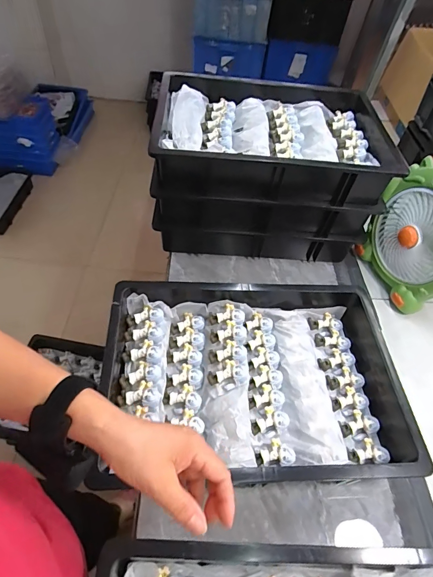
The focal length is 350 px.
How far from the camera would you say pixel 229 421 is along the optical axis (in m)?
0.520

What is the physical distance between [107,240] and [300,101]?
1584 mm

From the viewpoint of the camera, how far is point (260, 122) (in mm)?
740

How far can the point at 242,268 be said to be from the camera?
2.558 feet

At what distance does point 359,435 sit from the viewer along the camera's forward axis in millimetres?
560

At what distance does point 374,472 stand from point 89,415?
0.371 meters

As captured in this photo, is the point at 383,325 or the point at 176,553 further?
the point at 383,325

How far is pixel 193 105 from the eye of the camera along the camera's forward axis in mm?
793

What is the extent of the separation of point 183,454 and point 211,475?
1.33 inches

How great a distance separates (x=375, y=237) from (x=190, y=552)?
669 millimetres

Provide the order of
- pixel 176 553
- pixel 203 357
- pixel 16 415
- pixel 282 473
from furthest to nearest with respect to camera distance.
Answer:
pixel 203 357 > pixel 282 473 > pixel 176 553 > pixel 16 415

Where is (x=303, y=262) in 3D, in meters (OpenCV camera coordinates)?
(0.200, -0.062, 0.805)

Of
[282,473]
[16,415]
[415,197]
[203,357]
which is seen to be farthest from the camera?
[415,197]

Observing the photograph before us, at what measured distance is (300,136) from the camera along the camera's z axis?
2.386 feet

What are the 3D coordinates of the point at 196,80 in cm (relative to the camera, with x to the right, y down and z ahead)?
(-4.9, -51.7, 85.5)

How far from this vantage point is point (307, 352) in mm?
617

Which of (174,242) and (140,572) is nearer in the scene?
(140,572)

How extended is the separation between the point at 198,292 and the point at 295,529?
0.381m

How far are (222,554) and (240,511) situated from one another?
9.4cm

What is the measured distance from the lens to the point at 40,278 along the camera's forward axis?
2.060 m

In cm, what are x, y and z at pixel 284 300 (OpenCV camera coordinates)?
(13.2, 2.3, 68.1)

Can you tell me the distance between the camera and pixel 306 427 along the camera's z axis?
539 mm

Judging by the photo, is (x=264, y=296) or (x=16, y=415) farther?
(x=264, y=296)
